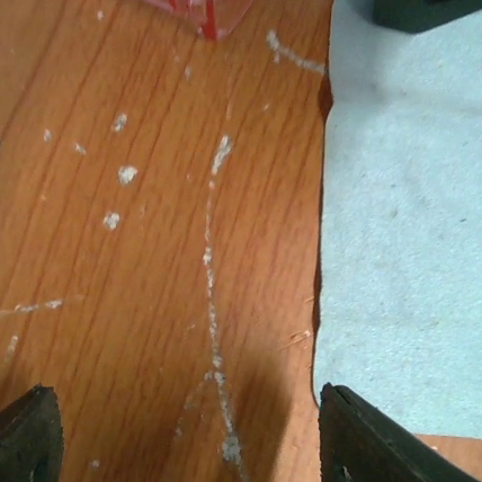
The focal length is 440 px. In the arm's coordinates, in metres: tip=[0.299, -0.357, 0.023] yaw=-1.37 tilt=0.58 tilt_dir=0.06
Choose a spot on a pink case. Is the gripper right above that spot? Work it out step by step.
Pink case: at (213, 6)
Spot straight below the gripper: (185, 403)
Error right in the picture ≈ 0.006 m
Error up in the picture ≈ 0.093 m
Picture right, in the arm's axes = (cos(yaw), sin(yaw)) = (cos(-1.37), sin(-1.37)) = (0.199, -0.980)
Picture up, in the arm's axes = (-sin(yaw), cos(yaw)) = (0.980, 0.199)
Move = error right · picture right + error up · picture up = 0.006 · (0.199, -0.980) + 0.093 · (0.980, 0.199) = (0.092, 0.013) m
Goal = tip + move = (0.299, -0.357) + (0.092, 0.013) = (0.391, -0.344) m
Length of the move = √(0.092² + 0.013²) = 0.093 m
Lined up (within 0.02 m)? 0.093 ≥ 0.02, so no
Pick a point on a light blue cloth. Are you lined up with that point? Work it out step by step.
Light blue cloth: at (433, 304)
Spot straight below the gripper: (185, 403)
Error right in the picture ≈ 0.065 m
Error up in the picture ≈ 0.024 m
Picture right, in the arm's axes = (cos(yaw), sin(yaw)) = (cos(-1.37), sin(-1.37)) = (0.199, -0.980)
Picture up, in the arm's axes = (-sin(yaw), cos(yaw)) = (0.980, 0.199)
Move = error right · picture right + error up · picture up = 0.065 · (0.199, -0.980) + 0.024 · (0.980, 0.199) = (0.036, -0.059) m
Goal = tip + move = (0.299, -0.357) + (0.036, -0.059) = (0.335, -0.416) m
Length of the move = √(0.036² + (-0.059)²) = 0.069 m
Lined up (within 0.02 m)? 0.069 ≥ 0.02, so no
